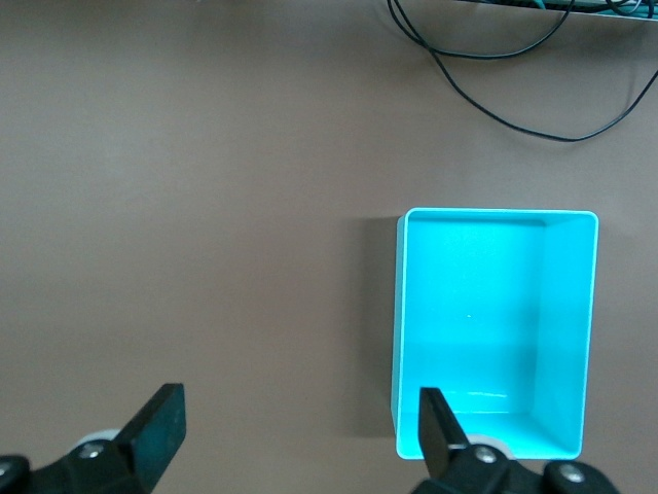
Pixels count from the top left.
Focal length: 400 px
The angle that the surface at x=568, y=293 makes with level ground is 88°.
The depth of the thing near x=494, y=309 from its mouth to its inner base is 4 inches.
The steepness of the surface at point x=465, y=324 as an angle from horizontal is 0°.
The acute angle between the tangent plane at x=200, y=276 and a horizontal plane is 0°.
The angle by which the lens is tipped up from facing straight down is 4°.
